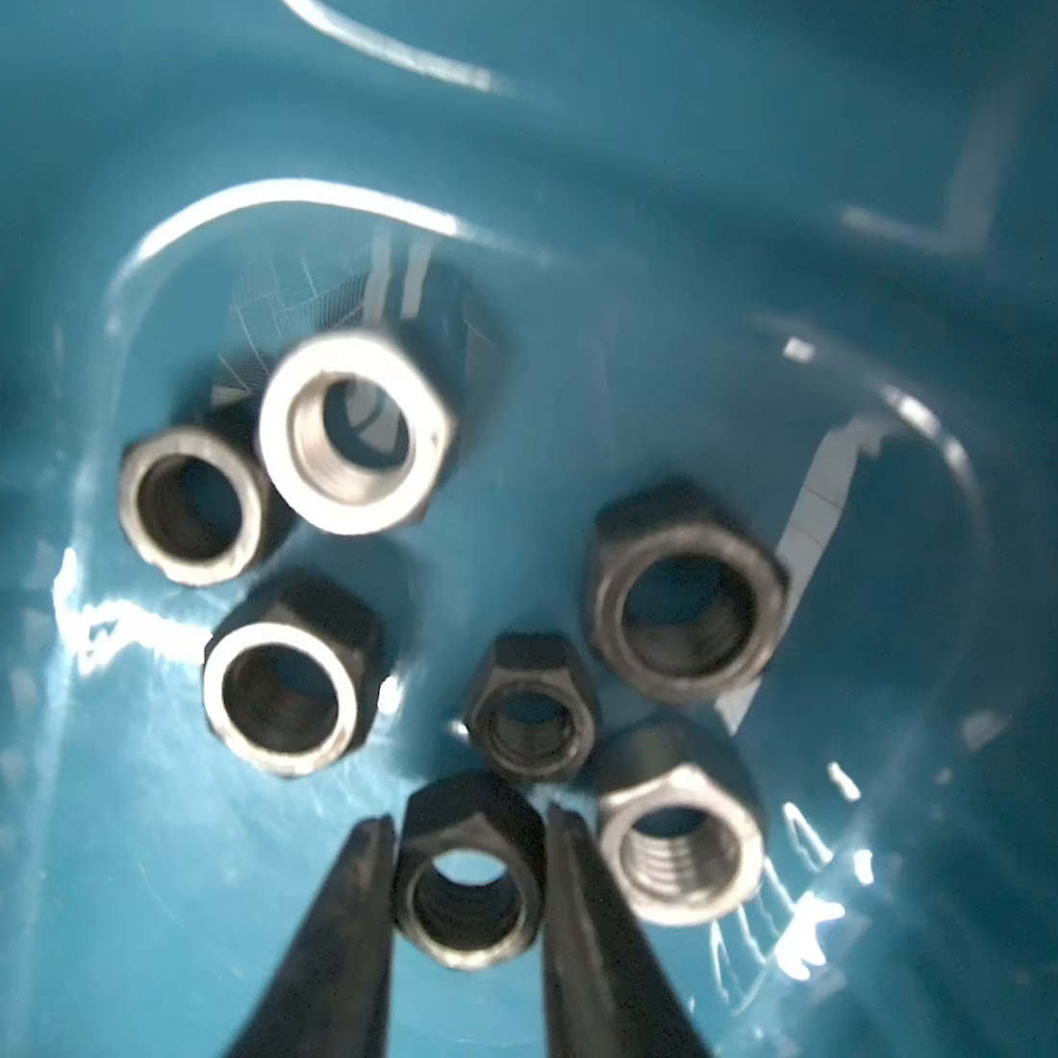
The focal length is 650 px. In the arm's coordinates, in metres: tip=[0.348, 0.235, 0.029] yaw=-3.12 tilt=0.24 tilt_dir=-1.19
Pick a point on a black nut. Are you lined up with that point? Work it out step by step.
Black nut: at (470, 887)
Going straight down, the gripper lands at: (488, 787)
Offset right in the picture ~ -0.001 m
Offset up in the picture ~ -0.005 m
Picture right, in the arm's axes = (cos(yaw), sin(yaw)) = (cos(-3.12), sin(-3.12)) = (-1.000, -0.022)
Picture up, in the arm's axes = (-sin(yaw), cos(yaw)) = (0.022, -1.000)
Move = offset right * picture right + offset up * picture up = -0.001 * (-1.000, -0.022) + (-0.005) * (0.022, -1.000) = (0.001, 0.005) m
Target = tip + move = (0.348, 0.235) + (0.001, 0.005) = (0.349, 0.240) m
Distance to move = sqrt(0.001**2 + 0.005**2) = 0.005 m
Lined up (within 0.02 m)? 0.005 < 0.02, so yes
